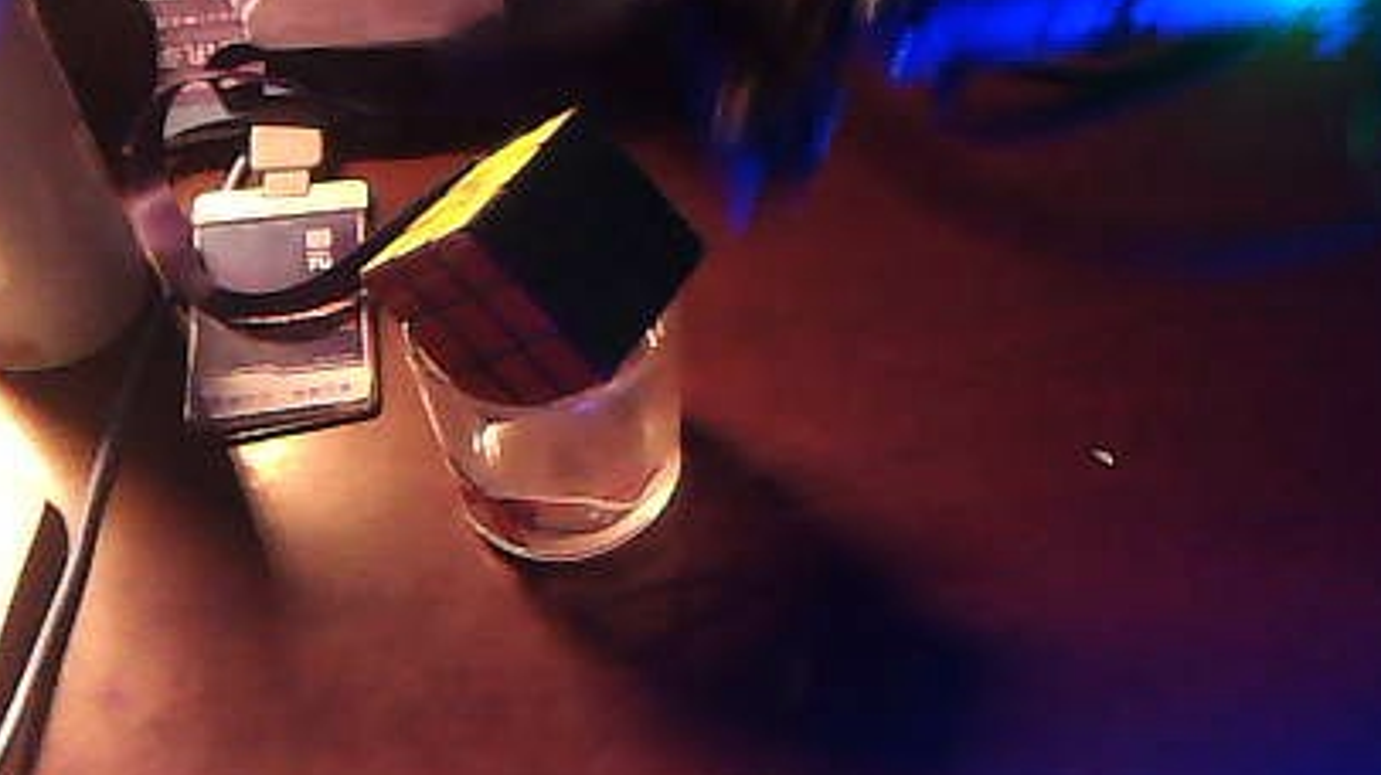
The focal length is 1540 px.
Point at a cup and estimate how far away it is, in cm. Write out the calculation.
Location: (562, 477)
Opposite edges: (441, 443), (679, 434)
Size in the image = √((679 - 441)² + (443 - 434)²) = 238 px
Actual size ≈ 7.1 cm
Depth = focal length × actual size / size in the image = 1540 × 7.1 / 238 = 45.9 cm
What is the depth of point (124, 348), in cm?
54.1
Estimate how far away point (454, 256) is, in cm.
40.3
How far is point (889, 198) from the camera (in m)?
0.614
